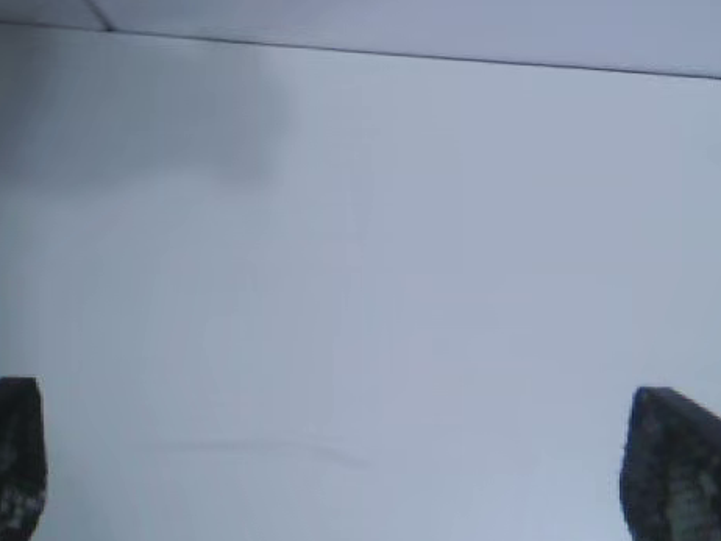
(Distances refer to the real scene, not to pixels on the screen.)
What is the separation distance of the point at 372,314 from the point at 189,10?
154 millimetres

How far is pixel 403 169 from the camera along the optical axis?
34.0 cm

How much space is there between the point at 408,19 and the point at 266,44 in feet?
0.213

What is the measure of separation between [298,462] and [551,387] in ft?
0.354

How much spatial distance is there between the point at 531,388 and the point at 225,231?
0.143 meters

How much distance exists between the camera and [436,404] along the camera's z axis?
13.11 inches

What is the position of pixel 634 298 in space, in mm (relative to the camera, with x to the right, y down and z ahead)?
(114, 12, 340)

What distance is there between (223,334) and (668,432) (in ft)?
0.792

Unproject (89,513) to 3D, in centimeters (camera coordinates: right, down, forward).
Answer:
(-10.8, 9.7, 32.4)

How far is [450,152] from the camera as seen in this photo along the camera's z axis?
0.342 meters

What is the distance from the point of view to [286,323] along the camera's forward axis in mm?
333

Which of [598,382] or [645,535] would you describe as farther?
[598,382]

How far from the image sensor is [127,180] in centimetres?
33.5

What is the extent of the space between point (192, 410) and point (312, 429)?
0.050m

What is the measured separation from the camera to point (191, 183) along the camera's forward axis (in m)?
0.336

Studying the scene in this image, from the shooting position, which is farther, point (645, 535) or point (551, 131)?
point (551, 131)

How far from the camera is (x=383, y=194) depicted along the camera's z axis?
33.9cm

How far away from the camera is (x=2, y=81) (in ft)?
1.137

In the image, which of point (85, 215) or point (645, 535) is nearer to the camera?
point (645, 535)

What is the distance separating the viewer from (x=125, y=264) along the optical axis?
1.088ft

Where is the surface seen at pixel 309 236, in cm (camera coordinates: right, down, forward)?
(-2.1, -1.5, 33.7)
